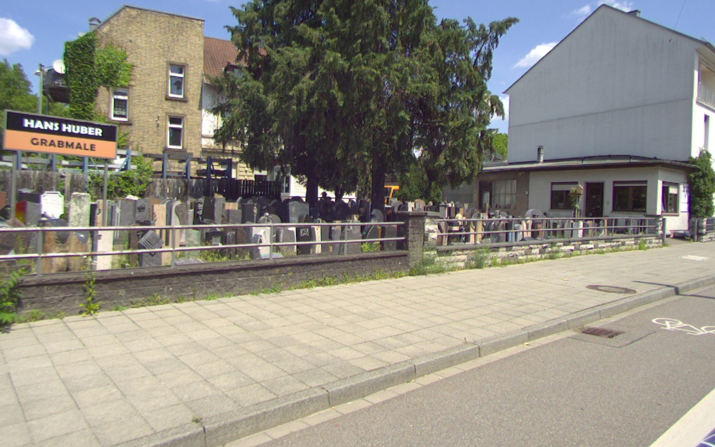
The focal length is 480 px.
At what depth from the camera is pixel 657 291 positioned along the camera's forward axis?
857cm

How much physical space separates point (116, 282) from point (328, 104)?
11.5 m

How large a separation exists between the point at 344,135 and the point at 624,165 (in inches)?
697

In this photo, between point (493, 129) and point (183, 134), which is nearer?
point (493, 129)

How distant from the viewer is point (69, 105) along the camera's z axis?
2607cm

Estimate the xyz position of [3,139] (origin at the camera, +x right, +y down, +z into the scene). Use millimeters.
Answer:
(-8178, -1865, 10557)

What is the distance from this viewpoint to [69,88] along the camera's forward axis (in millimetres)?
26091

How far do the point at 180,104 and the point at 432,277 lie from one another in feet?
81.6

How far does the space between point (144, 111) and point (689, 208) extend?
3076cm

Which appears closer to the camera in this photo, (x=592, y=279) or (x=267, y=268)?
(x=267, y=268)

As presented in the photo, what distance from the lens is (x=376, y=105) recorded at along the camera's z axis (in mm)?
13238

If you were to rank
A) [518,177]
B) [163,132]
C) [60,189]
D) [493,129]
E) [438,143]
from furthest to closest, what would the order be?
[518,177] > [163,132] > [60,189] > [438,143] > [493,129]

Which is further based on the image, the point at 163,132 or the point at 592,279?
the point at 163,132

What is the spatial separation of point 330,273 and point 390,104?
6.89 m

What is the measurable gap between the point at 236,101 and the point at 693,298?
14545mm

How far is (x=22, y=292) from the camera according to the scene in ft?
15.6

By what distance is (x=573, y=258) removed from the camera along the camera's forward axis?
41.5 ft

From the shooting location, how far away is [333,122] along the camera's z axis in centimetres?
1339

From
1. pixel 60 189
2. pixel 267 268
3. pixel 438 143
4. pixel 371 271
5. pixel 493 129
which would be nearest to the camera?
pixel 267 268

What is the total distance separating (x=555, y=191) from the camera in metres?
28.1

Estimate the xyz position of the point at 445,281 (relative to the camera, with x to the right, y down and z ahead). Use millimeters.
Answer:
(1499, 954, 8341)

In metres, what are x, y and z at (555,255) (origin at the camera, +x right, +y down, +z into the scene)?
(5.03, 0.77, 12.55)

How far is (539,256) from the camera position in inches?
476
